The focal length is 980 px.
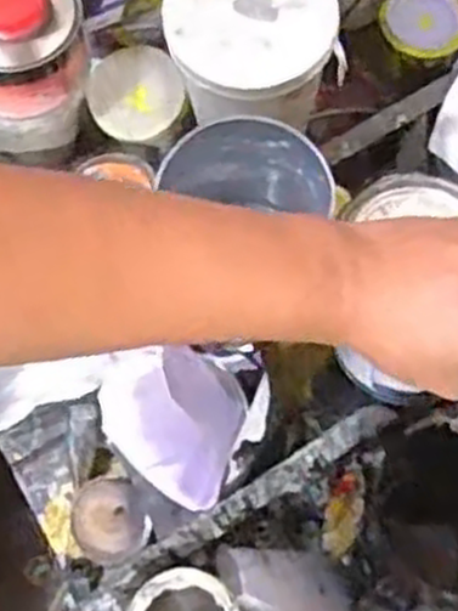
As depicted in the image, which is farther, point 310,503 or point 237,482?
point 310,503

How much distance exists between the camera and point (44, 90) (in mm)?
720

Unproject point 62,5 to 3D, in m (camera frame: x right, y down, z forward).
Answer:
(-0.129, -0.232, 0.731)

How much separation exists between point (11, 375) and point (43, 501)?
103 millimetres

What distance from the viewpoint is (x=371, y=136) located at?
0.760 metres

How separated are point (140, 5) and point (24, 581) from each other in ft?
2.585

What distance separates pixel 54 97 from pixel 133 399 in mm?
233

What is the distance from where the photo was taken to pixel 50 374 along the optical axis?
737 millimetres

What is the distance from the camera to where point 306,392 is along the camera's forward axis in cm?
78.5

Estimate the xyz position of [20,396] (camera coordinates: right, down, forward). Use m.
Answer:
(-0.158, 0.068, 0.744)

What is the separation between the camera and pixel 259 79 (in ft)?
1.992

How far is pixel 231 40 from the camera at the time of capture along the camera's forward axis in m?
0.610

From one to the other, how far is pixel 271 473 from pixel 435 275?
27.7cm

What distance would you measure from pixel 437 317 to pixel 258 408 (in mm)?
263

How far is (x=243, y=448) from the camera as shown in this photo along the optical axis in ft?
2.263

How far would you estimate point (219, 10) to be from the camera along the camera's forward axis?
2.027 ft

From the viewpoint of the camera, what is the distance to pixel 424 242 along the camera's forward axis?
0.453 meters

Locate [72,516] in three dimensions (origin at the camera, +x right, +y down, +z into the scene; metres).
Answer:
(-0.117, 0.156, 0.746)

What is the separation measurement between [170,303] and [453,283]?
0.128 m
